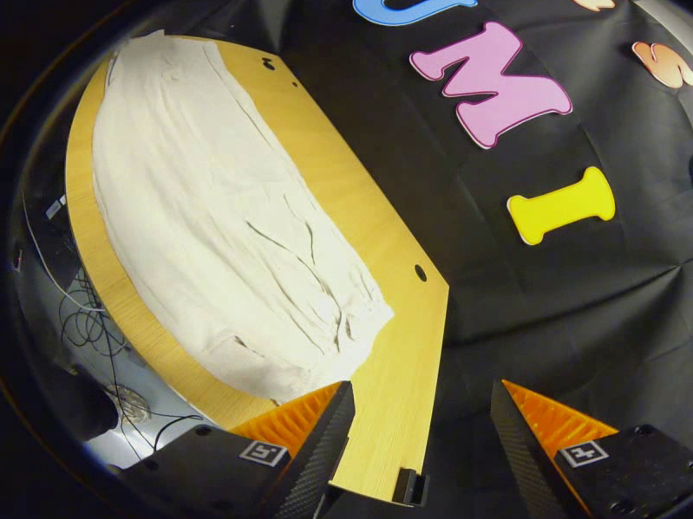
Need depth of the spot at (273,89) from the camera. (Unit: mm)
603mm
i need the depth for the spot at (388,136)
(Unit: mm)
706mm
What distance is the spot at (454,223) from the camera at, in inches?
29.9in
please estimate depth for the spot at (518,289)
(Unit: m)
0.778m
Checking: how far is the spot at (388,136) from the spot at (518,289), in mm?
689mm
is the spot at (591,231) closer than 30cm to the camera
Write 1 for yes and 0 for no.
0
